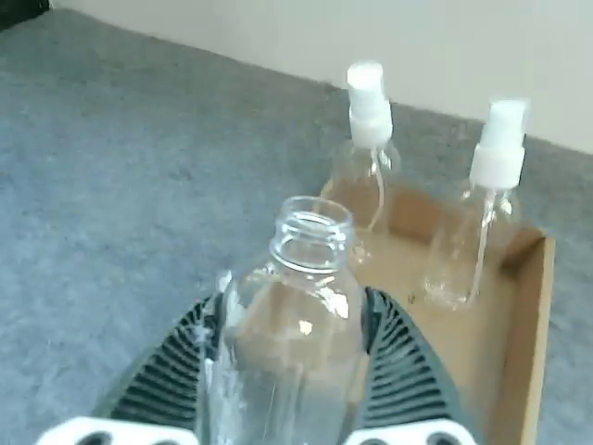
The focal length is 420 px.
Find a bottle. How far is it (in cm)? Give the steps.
Pixel: (474, 234)
Edge pixels: (458, 192), (519, 219)
Span in pixels = sqrt((519 - 458)**2 + (219 - 192)**2) = 67 px
True span ~ 3.4 cm
Distance from the camera = focal length * true span / span in pixels = 420 * 3.4 / 67 = 21.3 cm
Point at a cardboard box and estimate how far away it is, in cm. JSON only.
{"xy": [491, 345], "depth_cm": 26.1}
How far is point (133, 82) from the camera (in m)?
0.482
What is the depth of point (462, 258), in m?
0.250
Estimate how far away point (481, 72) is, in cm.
39.4
